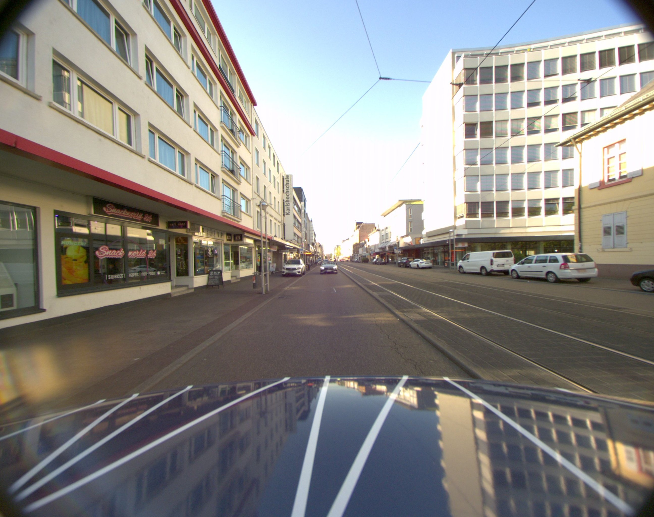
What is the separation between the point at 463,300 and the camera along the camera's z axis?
324 inches

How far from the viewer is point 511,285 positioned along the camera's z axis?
13282mm

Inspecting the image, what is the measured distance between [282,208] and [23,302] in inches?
1188

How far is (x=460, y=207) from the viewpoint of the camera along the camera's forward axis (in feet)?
96.2

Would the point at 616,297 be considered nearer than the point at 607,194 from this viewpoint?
Yes

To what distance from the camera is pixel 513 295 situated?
917 centimetres

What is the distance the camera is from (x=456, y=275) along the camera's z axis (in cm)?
2120

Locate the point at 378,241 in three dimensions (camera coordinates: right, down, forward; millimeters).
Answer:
(16230, -6200, 74652)

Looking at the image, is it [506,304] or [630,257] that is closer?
[506,304]

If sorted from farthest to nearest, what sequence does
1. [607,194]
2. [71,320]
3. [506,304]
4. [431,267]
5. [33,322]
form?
[431,267], [607,194], [506,304], [71,320], [33,322]

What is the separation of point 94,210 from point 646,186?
930 inches

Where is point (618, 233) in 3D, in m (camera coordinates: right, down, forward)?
(16.35, -1.56, 12.92)

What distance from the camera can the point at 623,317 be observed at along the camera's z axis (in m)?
5.80

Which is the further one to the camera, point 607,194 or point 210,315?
point 607,194

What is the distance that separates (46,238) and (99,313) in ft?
7.72

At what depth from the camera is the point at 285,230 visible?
3537 centimetres

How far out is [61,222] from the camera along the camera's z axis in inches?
226

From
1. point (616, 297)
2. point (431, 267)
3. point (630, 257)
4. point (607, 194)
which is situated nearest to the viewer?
point (616, 297)

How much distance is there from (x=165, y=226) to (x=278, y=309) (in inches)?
233

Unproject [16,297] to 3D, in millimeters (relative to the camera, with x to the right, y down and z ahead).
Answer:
(-7172, 834, 5276)

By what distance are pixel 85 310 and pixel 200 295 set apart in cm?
478

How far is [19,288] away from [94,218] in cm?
221

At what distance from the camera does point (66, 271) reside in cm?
587
